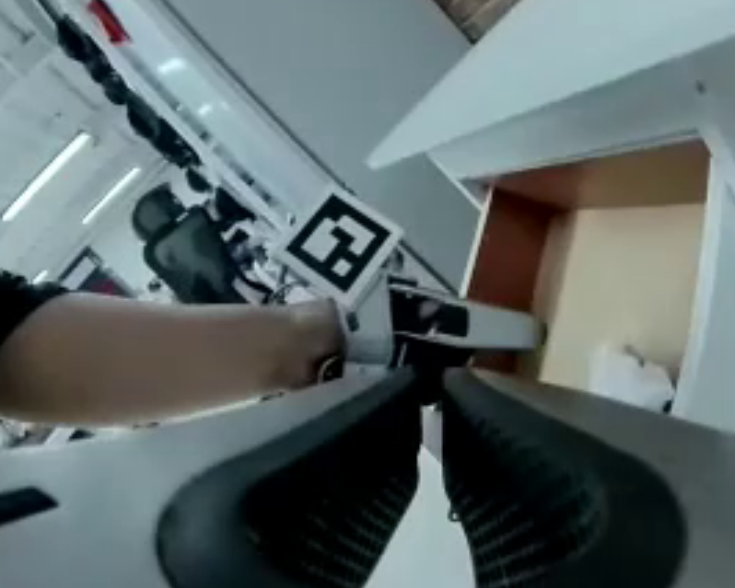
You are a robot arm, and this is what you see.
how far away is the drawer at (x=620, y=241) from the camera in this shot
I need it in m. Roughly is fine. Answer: 0.41 m
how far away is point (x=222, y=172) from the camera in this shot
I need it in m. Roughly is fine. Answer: 1.29 m
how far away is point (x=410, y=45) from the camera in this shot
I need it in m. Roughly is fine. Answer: 0.84 m
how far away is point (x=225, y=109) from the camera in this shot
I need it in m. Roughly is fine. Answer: 0.81 m
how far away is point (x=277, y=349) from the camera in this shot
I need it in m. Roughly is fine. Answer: 0.29 m
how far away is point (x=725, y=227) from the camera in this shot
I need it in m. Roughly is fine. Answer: 0.21 m
